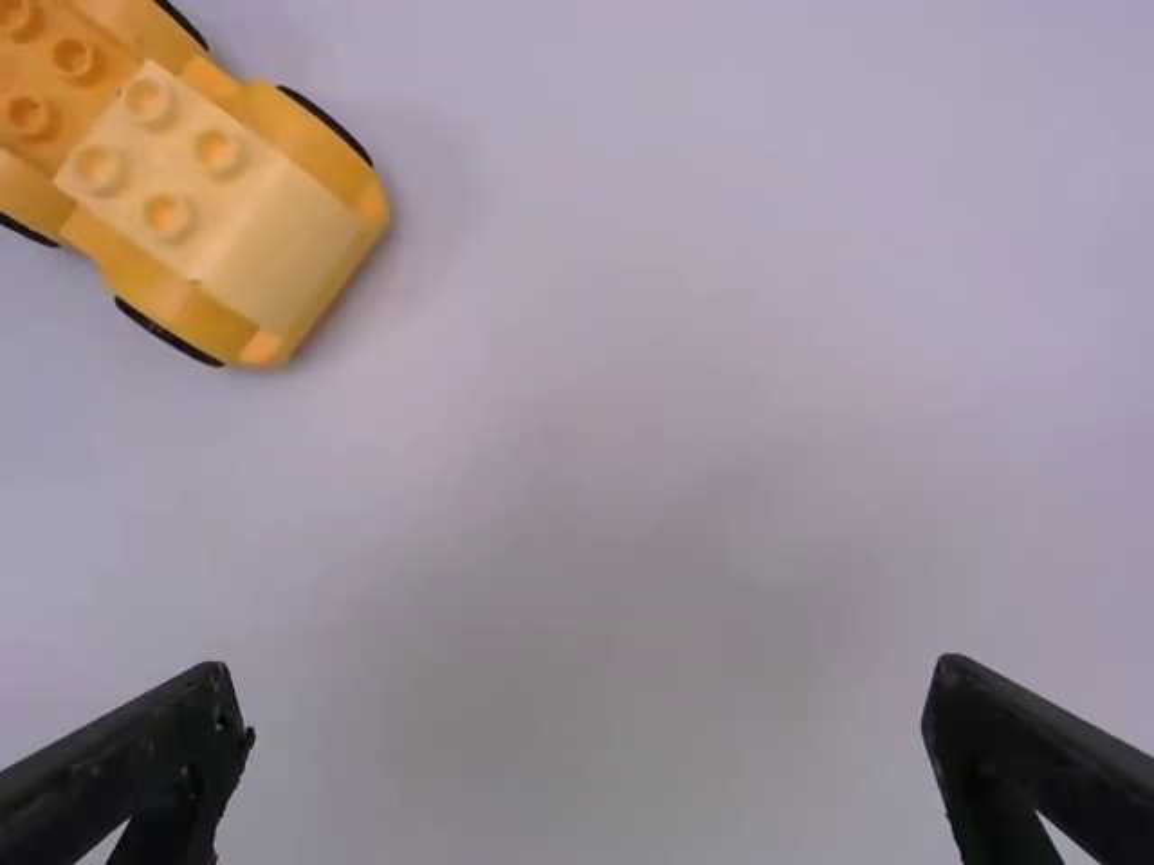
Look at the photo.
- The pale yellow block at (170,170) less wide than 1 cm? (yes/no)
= no
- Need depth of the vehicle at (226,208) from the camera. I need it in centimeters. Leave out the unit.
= 13.9
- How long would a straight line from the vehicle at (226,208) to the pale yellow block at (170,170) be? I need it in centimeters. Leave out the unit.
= 1.2
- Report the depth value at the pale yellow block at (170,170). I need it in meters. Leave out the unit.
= 0.137
